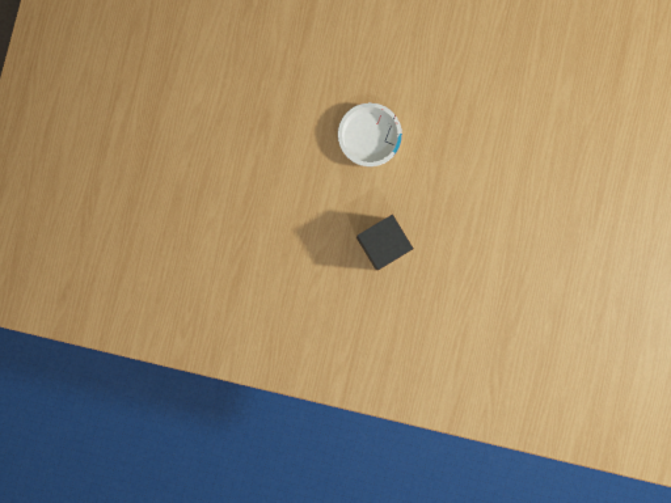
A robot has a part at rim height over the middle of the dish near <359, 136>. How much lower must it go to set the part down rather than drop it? 0.015 meters
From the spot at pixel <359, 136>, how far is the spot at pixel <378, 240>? 0.144 meters
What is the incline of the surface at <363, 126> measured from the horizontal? 0 degrees
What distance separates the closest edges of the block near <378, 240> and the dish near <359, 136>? 0.066 meters
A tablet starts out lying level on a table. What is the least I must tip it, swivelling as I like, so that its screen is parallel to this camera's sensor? 2 degrees
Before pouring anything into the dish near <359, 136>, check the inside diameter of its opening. 0.070 meters
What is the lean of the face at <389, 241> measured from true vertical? 90 degrees
